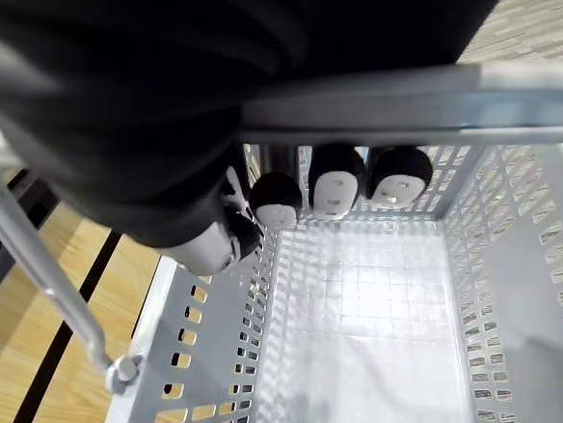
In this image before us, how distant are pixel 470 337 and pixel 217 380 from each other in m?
0.242

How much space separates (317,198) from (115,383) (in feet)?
0.467

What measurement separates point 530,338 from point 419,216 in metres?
0.183

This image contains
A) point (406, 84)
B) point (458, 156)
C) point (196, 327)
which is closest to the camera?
point (406, 84)

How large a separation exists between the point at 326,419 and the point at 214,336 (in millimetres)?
161

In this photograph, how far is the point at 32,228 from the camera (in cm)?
10.4

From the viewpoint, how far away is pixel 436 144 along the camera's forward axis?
0.245ft

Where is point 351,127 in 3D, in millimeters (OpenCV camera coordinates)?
(17, -20, 71)

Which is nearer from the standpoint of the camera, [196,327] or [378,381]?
[196,327]

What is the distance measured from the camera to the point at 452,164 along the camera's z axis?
0.292 m

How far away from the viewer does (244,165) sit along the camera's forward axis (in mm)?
93

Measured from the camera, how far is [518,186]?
0.233 metres

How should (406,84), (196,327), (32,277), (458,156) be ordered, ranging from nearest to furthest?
1. (406,84)
2. (32,277)
3. (196,327)
4. (458,156)

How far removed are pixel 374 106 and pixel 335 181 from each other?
0.022 meters

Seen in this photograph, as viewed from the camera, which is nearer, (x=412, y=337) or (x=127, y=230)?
(x=127, y=230)

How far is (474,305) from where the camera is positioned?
27.7 centimetres

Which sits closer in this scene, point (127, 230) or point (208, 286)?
point (127, 230)

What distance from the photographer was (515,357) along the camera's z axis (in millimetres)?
220

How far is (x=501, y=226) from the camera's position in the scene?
250 mm

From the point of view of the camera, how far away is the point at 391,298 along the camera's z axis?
332 mm

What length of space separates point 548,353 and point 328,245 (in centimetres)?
22.5

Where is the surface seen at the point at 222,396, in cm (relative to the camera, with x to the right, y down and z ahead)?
(-4.9, 15.4, 23.5)

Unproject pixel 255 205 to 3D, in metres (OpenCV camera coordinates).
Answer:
(-0.008, -0.002, 0.096)
